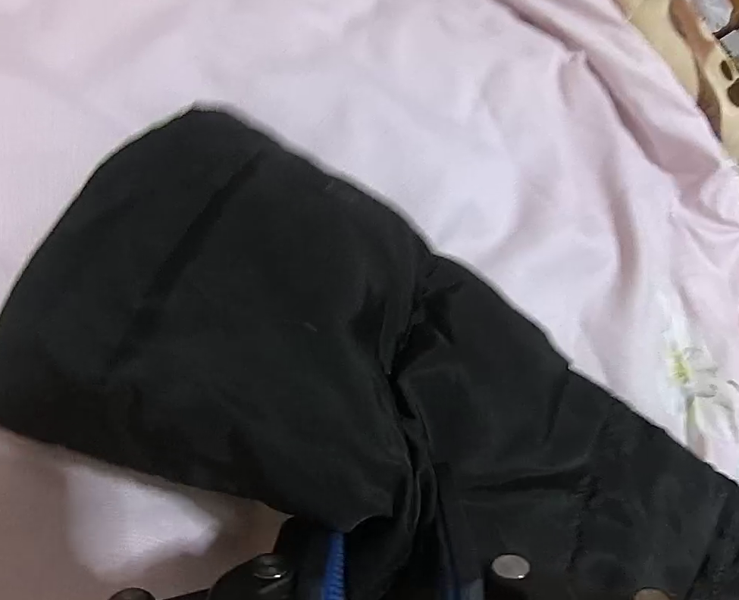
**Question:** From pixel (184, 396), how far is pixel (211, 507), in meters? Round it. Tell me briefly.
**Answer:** A straight line from pixel (184, 396) to pixel (211, 507) would be 0.04 m long.

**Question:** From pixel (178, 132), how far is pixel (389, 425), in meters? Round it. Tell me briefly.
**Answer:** A straight line from pixel (178, 132) to pixel (389, 425) would be 0.11 m long.

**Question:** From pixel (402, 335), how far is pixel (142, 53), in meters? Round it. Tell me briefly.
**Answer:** A straight line from pixel (402, 335) to pixel (142, 53) would be 0.15 m long.

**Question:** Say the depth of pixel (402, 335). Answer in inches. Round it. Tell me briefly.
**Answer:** From the viewpoint of this photo, pixel (402, 335) is 5 in away.

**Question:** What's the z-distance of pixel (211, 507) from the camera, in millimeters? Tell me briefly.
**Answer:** Looking through the camera, pixel (211, 507) is about 107 mm away.

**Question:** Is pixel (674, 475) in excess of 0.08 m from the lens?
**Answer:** Yes

